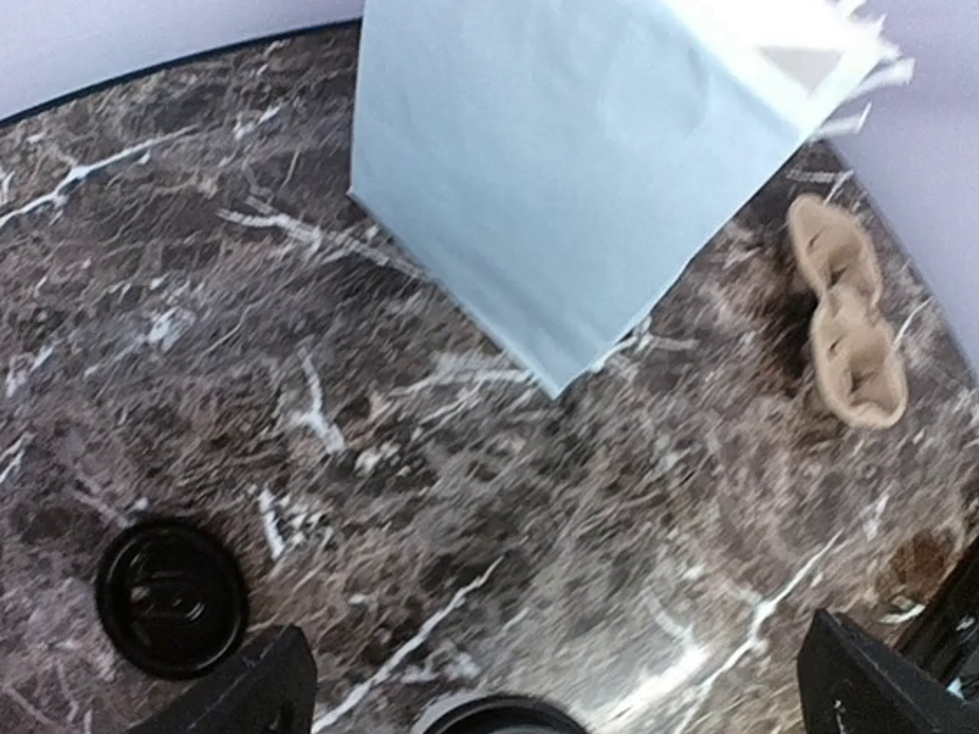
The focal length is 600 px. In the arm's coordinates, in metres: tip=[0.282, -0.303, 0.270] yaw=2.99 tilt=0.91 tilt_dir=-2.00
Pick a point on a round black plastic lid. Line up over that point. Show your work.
Round black plastic lid: at (172, 599)
Going straight down, the gripper lands at: (407, 623)
Error right in the image ~ -0.136 m
Error up in the image ~ -0.003 m
Image right, in the arm's axes = (cos(yaw), sin(yaw)) = (cos(2.99), sin(2.99)) = (-0.989, 0.151)
Image up, in the arm's axes = (-sin(yaw), cos(yaw)) = (-0.151, -0.989)
Move = error right * image right + error up * image up = -0.136 * (-0.989, 0.151) + (-0.003) * (-0.151, -0.989) = (0.135, -0.018) m
New position = tip + move = (0.282, -0.303) + (0.135, -0.018) = (0.417, -0.321) m
Length of the move = sqrt(0.135**2 + (-0.018)**2) = 0.136 m
Lined up to begin with (within 0.02 m)? 0.136 >= 0.02, so no
